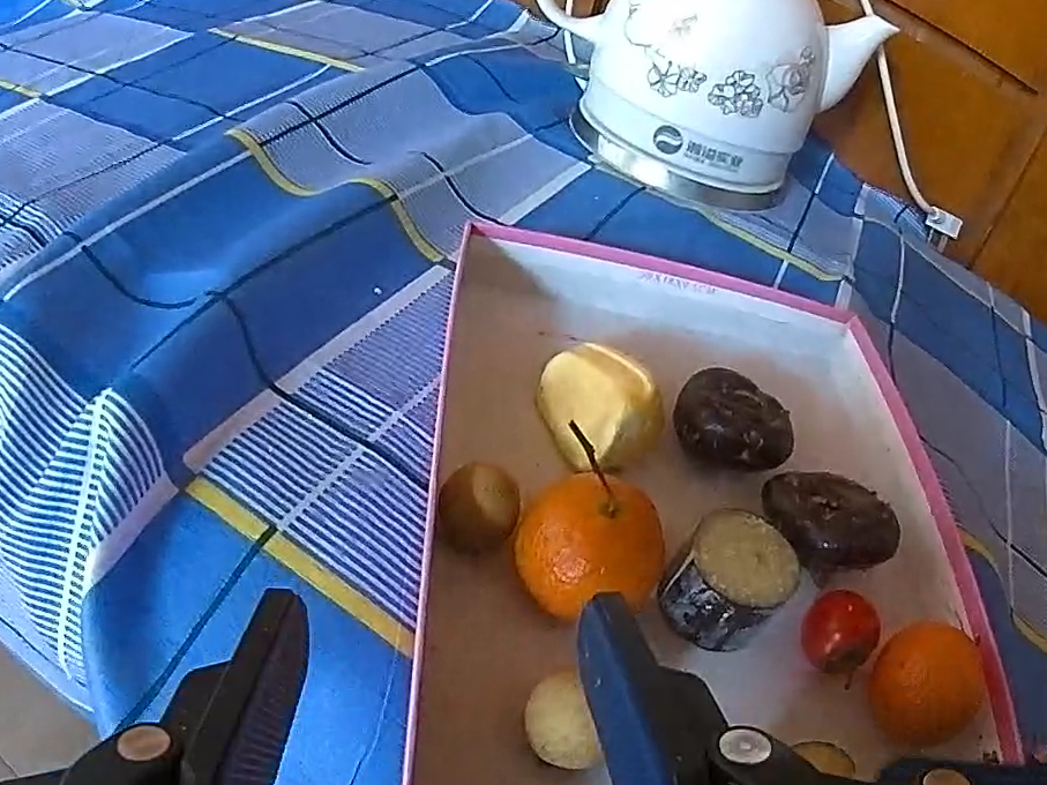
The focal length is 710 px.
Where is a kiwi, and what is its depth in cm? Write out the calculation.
Position in the image: (478, 506)
Edge pixels: (478, 555), (481, 462)
Size in pixels = sqrt((481 - 478)^2 + (555 - 462)^2) = 93 px
True size ≈ 2.6 cm
Distance = focal length * true size / size in pixels = 710 * 2.6 / 93 = 19.8 cm
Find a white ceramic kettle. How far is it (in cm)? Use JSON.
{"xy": [701, 67], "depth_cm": 34.5}
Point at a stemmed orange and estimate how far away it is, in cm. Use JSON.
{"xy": [588, 546], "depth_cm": 17.5}
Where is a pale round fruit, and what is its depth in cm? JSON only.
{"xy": [562, 722], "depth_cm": 15.3}
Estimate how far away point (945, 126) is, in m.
0.431
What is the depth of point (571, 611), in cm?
18.1
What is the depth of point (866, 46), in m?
0.345
